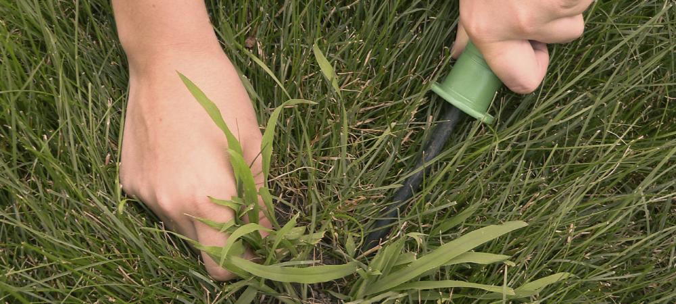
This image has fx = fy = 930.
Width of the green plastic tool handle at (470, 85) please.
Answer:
It's about 1.4 inches across.
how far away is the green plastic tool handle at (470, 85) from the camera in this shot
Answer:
Close to 16.6 inches.
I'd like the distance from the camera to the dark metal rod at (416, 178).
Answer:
About 16.8 inches from the camera.
